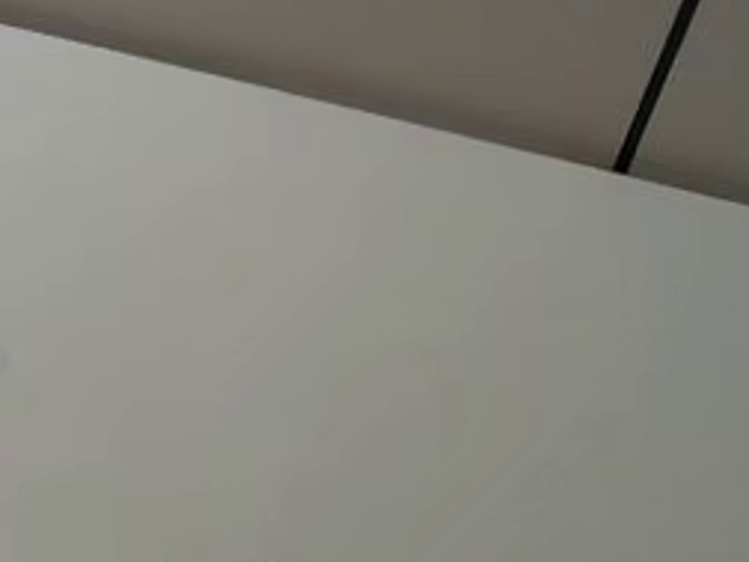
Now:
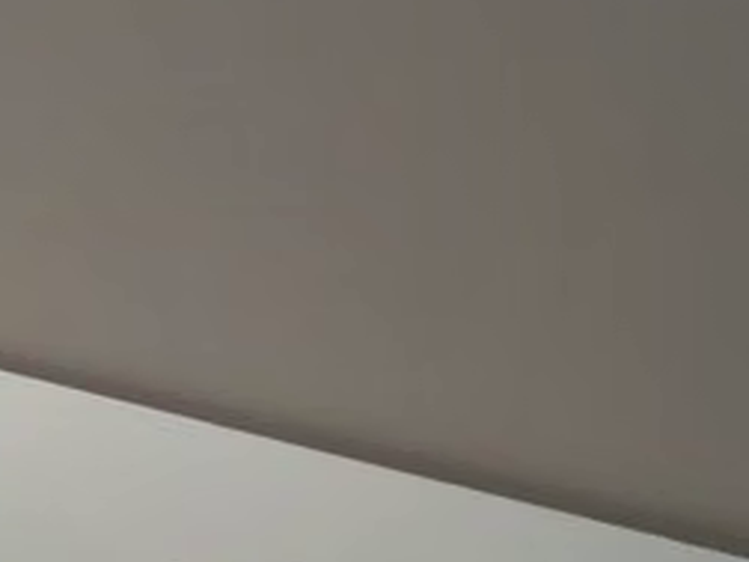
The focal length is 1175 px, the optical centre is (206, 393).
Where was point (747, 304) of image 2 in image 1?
out of view
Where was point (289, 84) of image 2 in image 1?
out of view
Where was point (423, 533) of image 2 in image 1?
out of view
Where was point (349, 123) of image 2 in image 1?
out of view
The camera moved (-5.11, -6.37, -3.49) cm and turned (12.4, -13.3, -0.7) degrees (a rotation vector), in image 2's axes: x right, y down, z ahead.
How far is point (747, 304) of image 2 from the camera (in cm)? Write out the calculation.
In image 1: out of view, so can't triangulate
Depth ≈ 34.5 cm
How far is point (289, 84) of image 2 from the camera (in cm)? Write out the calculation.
In image 1: out of view, so can't triangulate
Depth ≈ 37.2 cm
